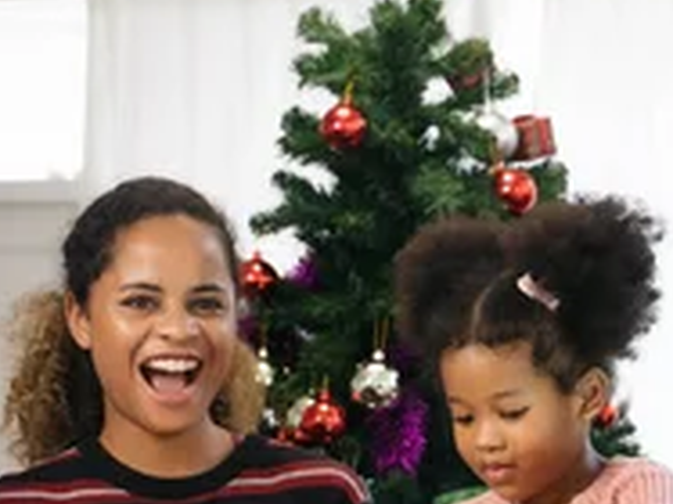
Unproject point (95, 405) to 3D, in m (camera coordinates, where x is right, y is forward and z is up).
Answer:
(-0.27, 2.41, -0.17)

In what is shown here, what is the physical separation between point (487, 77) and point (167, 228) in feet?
3.86

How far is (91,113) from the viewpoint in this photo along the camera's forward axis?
18.5ft

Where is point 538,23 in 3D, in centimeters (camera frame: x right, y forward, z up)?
(52, 552, 59)

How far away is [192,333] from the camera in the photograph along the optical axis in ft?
7.09

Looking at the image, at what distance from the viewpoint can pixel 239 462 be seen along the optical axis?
2.17 m

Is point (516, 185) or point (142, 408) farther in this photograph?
point (516, 185)

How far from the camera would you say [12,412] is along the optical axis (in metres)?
2.45

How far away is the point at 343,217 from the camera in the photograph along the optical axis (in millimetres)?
3182

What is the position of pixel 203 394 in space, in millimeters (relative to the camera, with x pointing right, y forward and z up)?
(-136, 2168, -145)

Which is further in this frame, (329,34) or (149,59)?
(149,59)

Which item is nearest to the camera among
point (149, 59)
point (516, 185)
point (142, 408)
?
point (142, 408)

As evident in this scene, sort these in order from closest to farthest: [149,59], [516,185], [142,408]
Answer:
[142,408] → [516,185] → [149,59]

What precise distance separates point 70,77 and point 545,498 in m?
3.95

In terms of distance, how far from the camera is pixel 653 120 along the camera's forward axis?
17.0 feet

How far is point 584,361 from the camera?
2.27 m

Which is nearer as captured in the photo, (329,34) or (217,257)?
(217,257)

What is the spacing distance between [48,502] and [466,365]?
18.2 inches

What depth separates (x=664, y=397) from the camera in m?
5.14

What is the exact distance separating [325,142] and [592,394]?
3.38 ft

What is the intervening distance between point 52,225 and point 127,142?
35 centimetres

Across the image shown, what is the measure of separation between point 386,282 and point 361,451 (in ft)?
0.85

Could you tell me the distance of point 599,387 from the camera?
229 cm
